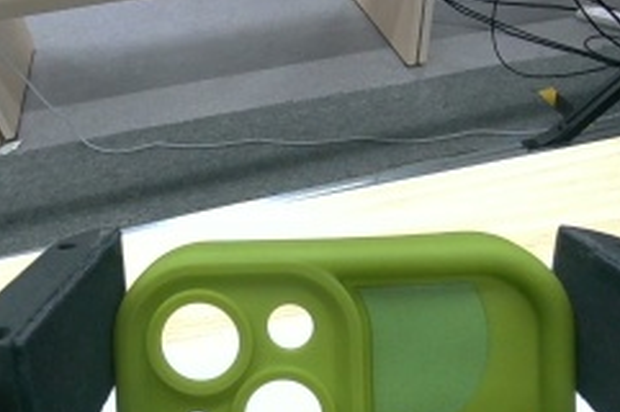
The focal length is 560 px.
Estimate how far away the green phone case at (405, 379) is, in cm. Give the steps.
Actual size ~ 7.0 cm
Opposite edges: (117, 379), (572, 379)
Size in the image = 572 - 117 = 455 px
Depth = focal length * actual size / size in the image = 560 * 7.0 / 455 = 8.6 cm
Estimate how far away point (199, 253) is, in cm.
8.6
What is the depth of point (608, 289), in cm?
8.2
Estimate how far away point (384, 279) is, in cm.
8.7
